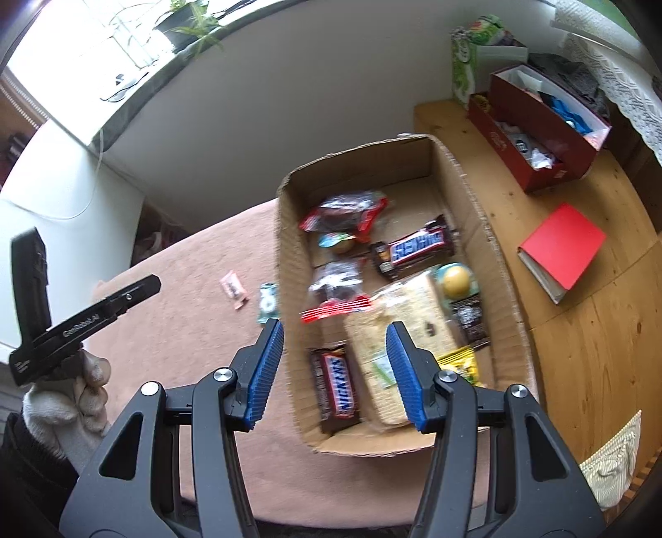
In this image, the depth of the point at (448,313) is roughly 0.188m.
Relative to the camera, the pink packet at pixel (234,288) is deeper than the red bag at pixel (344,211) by 0.056m.
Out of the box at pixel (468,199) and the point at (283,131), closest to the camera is the box at pixel (468,199).
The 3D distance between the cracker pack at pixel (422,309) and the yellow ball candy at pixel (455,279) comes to 0.043m.
